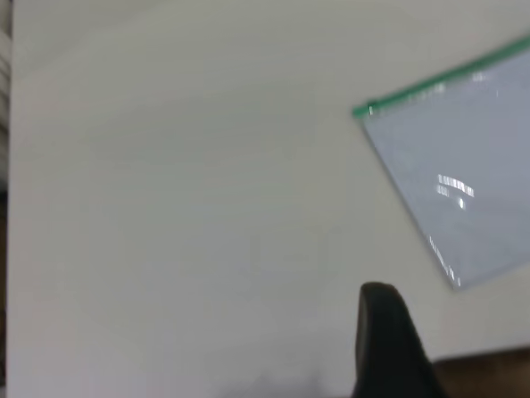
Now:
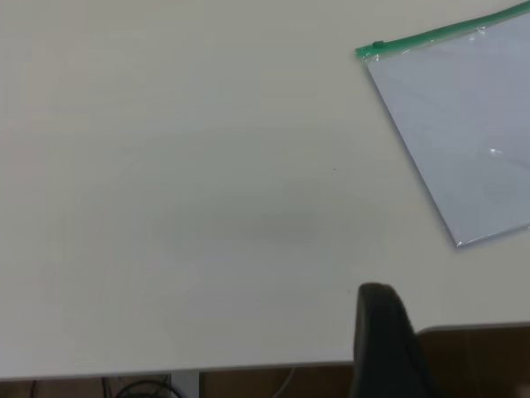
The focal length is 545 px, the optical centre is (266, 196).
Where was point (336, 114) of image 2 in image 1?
[342, 175]
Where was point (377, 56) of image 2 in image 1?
[372, 111]
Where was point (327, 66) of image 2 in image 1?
[330, 128]
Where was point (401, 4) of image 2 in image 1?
[391, 58]
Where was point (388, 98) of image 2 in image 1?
[386, 155]
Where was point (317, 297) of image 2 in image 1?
[341, 345]
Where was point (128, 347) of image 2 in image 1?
out of view
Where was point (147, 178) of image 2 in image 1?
[187, 253]
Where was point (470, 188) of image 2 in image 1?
[463, 235]
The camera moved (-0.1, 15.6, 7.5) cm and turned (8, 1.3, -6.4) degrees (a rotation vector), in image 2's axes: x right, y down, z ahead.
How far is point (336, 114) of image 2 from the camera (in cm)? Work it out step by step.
Same point in image 1: (342, 175)
Lens distortion: small
Corrected for the turn = (342, 175) rotated by (-8, -1.3, 6.4) degrees = (327, 259)
Shift in y = 259 - 114 = 145 px
Pixels from centre = 259 - 196 = 63 px
Depth = (focal length × move down - pixels from centre × move ahead) / shift = (545 × 15.6 - 63 × 7.5) / 145 = (8502 - 472.5) / 145 = 8029.5 / 145 = 55.4 cm
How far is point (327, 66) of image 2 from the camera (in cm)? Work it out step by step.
Same point in image 1: (330, 128)
Lens distortion: small
Corrected for the turn = (330, 128) rotated by (-8, -1.3, 6.4) degrees = (320, 211)
Shift in y = 211 - 66 = 145 px
Pixels from centre = 211 - 196 = 15 px
Depth = (focal length × move down - pixels from centre × move ahead) / shift = (545 × 15.6 - 15 × 7.5) / 145 = (8502 - 112.5) / 145 = 8389.5 / 145 = 57.9 cm
